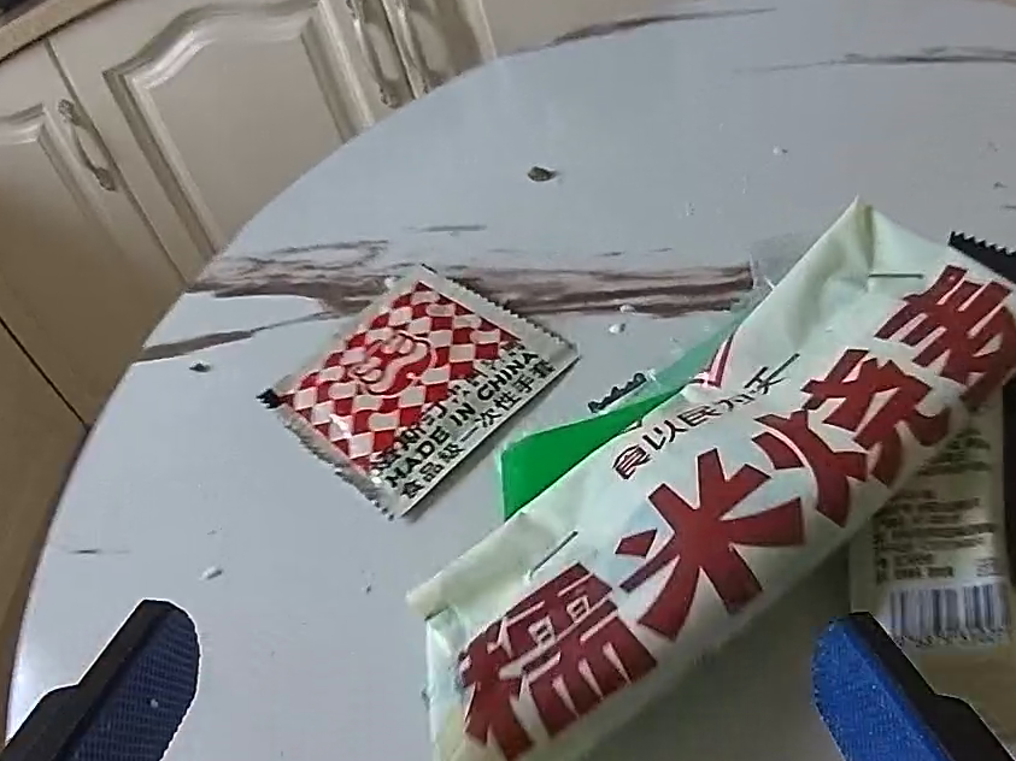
Locate a long pale wrapper and estimate the distance from the camera (centimeters).
726,521, 12.1 centimetres
What's the camera's distance to the small red-checked sachet?
about 19.9 centimetres
